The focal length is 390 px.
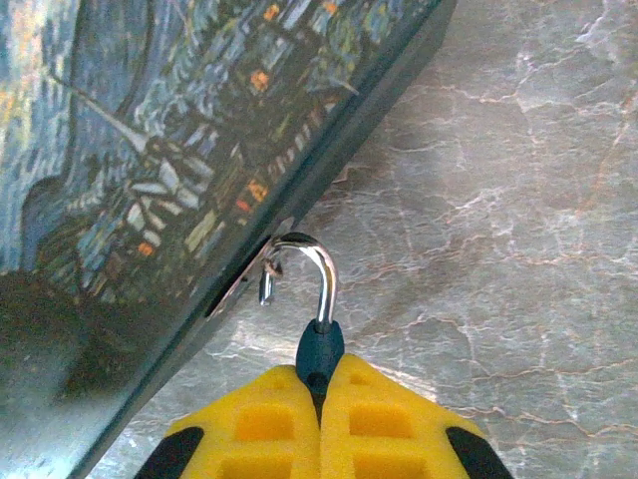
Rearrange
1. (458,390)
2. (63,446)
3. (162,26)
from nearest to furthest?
(162,26) → (63,446) → (458,390)

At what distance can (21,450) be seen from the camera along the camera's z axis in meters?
0.083

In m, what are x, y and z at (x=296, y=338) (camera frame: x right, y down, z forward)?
(-0.010, 0.040, 0.151)

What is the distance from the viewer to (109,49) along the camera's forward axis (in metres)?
0.063

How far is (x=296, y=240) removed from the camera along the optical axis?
0.099 meters

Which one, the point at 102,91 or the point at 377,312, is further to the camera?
the point at 377,312

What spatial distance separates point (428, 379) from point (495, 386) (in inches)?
0.95

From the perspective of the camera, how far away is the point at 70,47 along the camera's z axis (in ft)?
0.211

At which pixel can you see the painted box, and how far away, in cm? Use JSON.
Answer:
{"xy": [140, 150], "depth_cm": 6.6}

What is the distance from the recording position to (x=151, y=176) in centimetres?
6.7

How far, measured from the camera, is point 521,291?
0.436 ft

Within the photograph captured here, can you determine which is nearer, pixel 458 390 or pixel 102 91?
pixel 102 91

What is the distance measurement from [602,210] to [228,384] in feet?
0.494

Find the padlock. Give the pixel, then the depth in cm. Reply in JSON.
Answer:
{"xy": [319, 351], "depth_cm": 9.2}

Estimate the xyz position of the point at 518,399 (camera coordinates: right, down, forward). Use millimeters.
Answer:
(71, 59, 140)

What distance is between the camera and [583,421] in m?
0.137

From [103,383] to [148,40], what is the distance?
6.6 cm

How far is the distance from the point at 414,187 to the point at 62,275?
10.3 cm

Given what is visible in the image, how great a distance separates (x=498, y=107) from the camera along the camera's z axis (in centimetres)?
12.4
